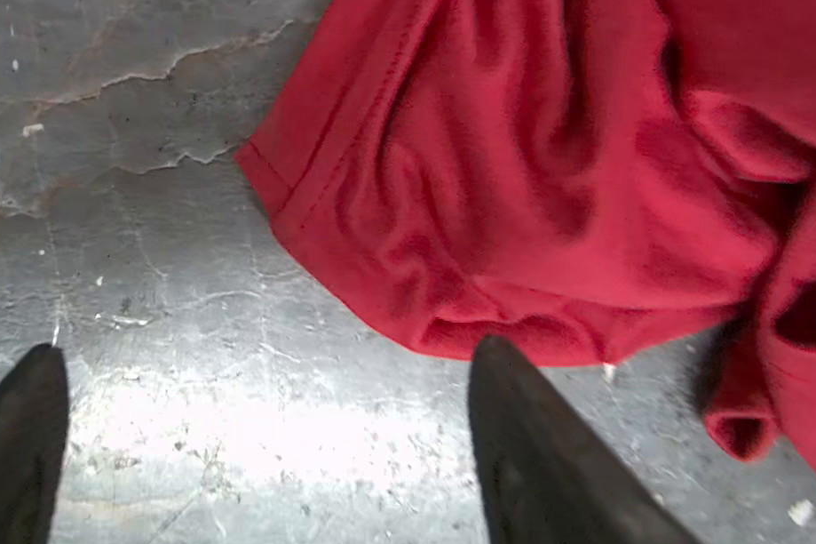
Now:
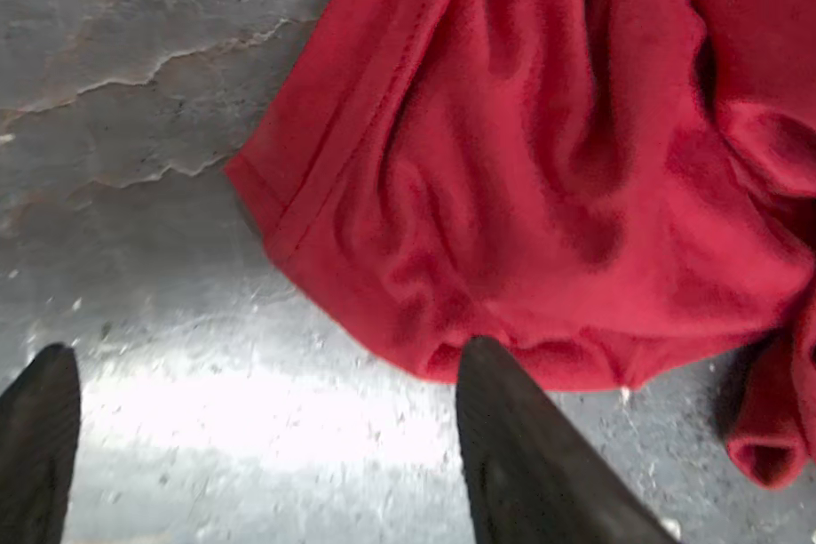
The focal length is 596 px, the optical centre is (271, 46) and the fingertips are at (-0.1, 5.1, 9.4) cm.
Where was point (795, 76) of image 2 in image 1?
[748, 66]
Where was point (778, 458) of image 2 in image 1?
[752, 431]
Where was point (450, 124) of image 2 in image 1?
[440, 113]
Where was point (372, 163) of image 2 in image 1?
[370, 150]
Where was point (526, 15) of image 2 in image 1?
[509, 15]
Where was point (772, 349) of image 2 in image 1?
[743, 329]
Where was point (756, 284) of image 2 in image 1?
[722, 260]
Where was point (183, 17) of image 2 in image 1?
[197, 18]
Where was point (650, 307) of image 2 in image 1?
[622, 278]
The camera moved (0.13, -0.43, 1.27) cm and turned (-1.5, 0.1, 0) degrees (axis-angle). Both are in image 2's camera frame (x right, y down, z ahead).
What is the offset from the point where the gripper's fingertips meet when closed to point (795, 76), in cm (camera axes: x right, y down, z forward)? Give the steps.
Match in image 1: (748, 66)
Lens distortion: small
Corrected for the turn = (748, 66) rotated by (1.5, -0.1, 0) degrees = (746, 50)
Shift in x = 746 - 795 = -49 px
Pixels from centre = 746 - 271 = 475 px
Depth = (focal length * move right - pixels from centre * move ahead) / shift = (596 * 0.13 - 475 * 1.27) / (-49) = (77.48 - 603.25) / (-49) = -525.77 / (-49) = 10.7 cm
Right of the camera = (x - centre x) * depth / focal length = (795 - 271) * 10.7 / 596 = 9.4 cm
Down from the camera = (y - centre y) * depth / focal length = (76 - 46) * 10.7 / 596 = 0.5 cm
From the fingertips = (right, down, depth) - fingertips = (9.4, 0.5, 10.7) - (-0.1, 5.1, 9.4) = (9.5, -4.6, 1.3) cm
Between the fingers? no
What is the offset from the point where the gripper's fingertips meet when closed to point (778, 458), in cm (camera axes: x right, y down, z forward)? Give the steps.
Match in image 1: (752, 431)
Lens distortion: small
Corrected for the turn = (752, 431) rotated by (1.5, -0.1, 0) degrees = (742, 409)
Shift in y = 409 - 458 = -49 px
Pixels from centre = 409 - 46 = 363 px
Depth = (focal length * move down - pixels from centre * move ahead) / shift = (596 * (-0.43) - 363 * 1.27) / (-49) = (-256.28 - 461.01) / (-49) = -717.29 / (-49) = 14.6 cm
Right of the camera ≈ 12.4 cm
Down from the camera ≈ 9.5 cm
From the fingertips = (right, down, depth) - fingertips = (12.4, 9.5, 14.6) - (-0.1, 5.1, 9.4) = (12.5, 4.4, 5.2) cm
Between the fingers? no
